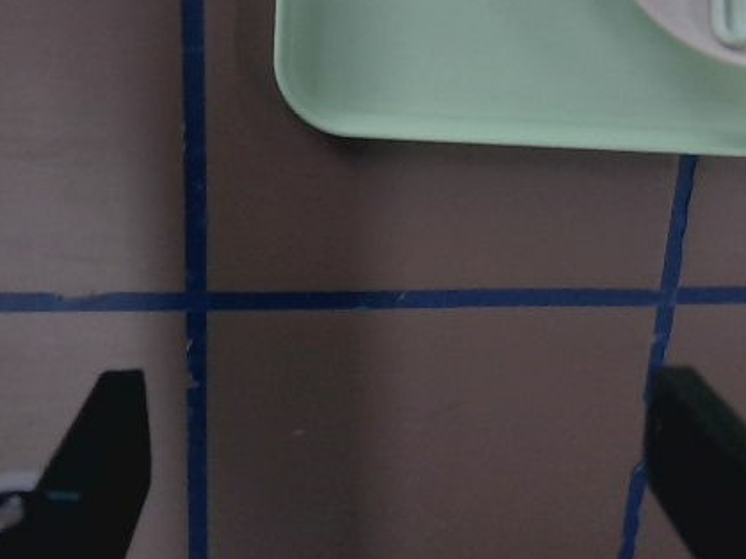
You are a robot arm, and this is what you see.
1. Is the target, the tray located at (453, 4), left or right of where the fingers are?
Should be right.
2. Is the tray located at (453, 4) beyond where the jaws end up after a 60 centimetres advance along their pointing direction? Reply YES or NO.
NO
